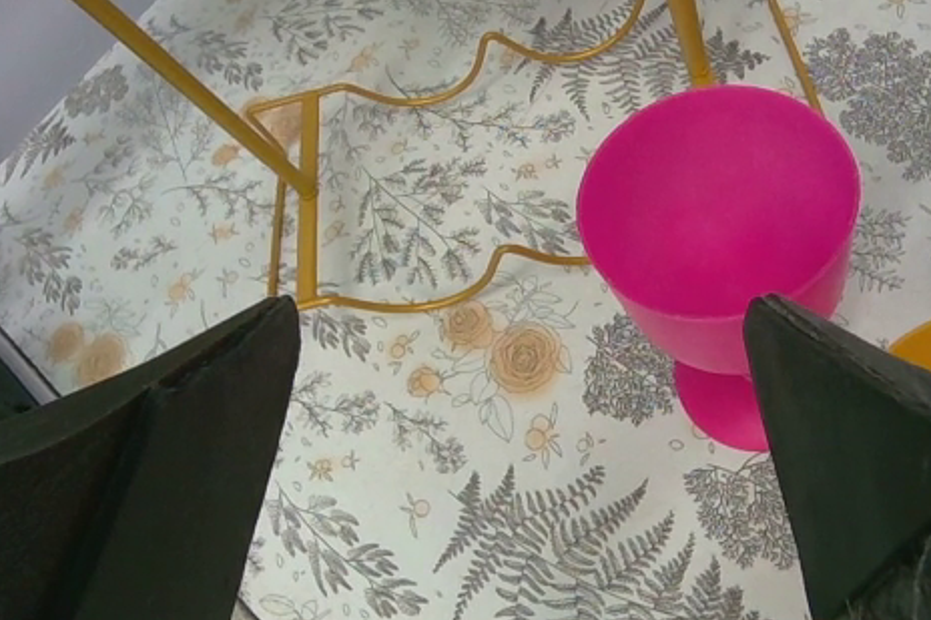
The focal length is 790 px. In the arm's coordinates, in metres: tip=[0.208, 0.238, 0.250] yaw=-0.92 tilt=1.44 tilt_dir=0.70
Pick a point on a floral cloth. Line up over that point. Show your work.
Floral cloth: at (500, 506)
Where the gripper would land: (707, 533)
Gap right in the image ≈ -0.097 m
Gap up in the image ≈ 0.018 m
Image right, in the arm's axes = (cos(yaw), sin(yaw)) = (cos(-0.92), sin(-0.92)) = (0.606, -0.796)
Image up, in the arm's axes = (-sin(yaw), cos(yaw)) = (0.796, 0.606)
Move = gap right × image right + gap up × image up = -0.097 × (0.606, -0.796) + 0.018 × (0.796, 0.606) = (-0.044, 0.088) m
Target = tip + move = (0.208, 0.238) + (-0.044, 0.088) = (0.164, 0.326) m
Length of the move = √((-0.044)² + 0.088²) = 0.098 m
Lined up before moving (within 0.02 m)? 0.098 ≥ 0.02, so no
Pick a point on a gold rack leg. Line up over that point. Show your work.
Gold rack leg: at (209, 105)
Where the gripper would land: (707, 533)
Gap right in the image ≈ -0.200 m
Gap up in the image ≈ 0.185 m
Image right, in the arm's axes = (cos(yaw), sin(yaw)) = (cos(-0.92), sin(-0.92)) = (0.606, -0.796)
Image up, in the arm's axes = (-sin(yaw), cos(yaw)) = (0.796, 0.606)
Move = gap right × image right + gap up × image up = -0.200 × (0.606, -0.796) + 0.185 × (0.796, 0.606) = (0.026, 0.271) m
Target = tip + move = (0.208, 0.238) + (0.026, 0.271) = (0.234, 0.509) m
Length of the move = √(0.026² + 0.271²) = 0.272 m
Lined up before moving (within 0.02 m)? 0.272 ≥ 0.02, so no
